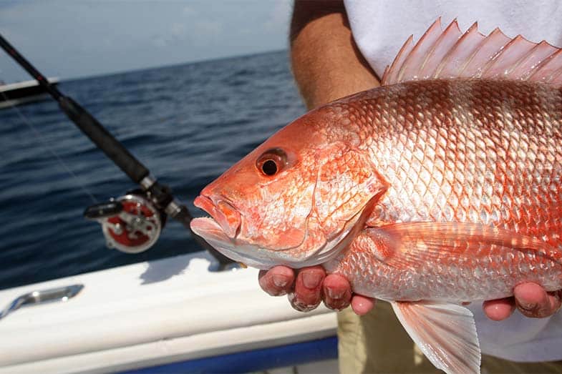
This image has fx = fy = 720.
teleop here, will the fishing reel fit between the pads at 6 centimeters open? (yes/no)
no
